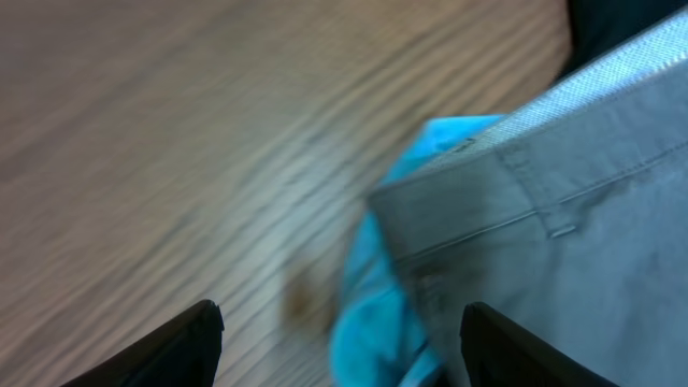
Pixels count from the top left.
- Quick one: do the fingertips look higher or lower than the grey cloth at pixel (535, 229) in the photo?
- lower
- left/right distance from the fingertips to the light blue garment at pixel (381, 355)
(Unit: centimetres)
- right 2 centimetres
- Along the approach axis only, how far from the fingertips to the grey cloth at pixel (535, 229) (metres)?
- 0.07 metres
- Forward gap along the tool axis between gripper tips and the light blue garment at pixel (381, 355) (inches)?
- 2 inches
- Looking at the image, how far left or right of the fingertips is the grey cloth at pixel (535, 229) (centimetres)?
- right 9 centimetres
